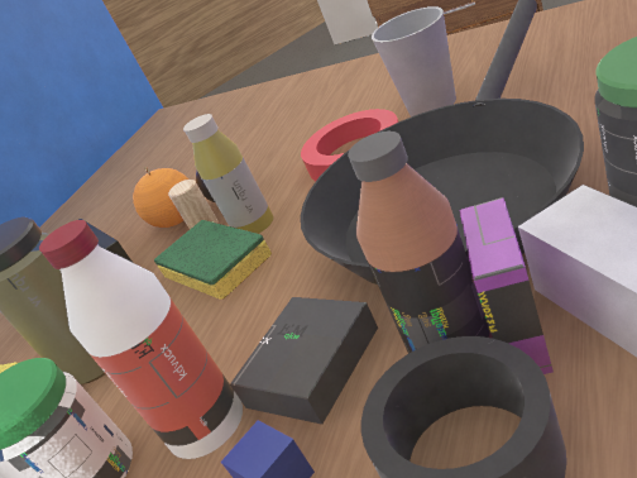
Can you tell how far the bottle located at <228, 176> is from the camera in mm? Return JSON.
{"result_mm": 636}
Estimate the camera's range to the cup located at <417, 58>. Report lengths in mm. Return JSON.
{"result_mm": 690}
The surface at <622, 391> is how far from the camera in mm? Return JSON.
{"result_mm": 362}
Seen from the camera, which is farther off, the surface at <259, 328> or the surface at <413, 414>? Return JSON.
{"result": "surface at <259, 328>"}
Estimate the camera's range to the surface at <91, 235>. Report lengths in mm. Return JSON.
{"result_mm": 387}
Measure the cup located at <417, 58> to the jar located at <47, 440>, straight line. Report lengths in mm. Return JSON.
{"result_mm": 503}
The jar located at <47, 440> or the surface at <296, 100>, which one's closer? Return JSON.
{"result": "jar located at <47, 440>"}
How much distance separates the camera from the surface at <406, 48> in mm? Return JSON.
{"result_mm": 683}
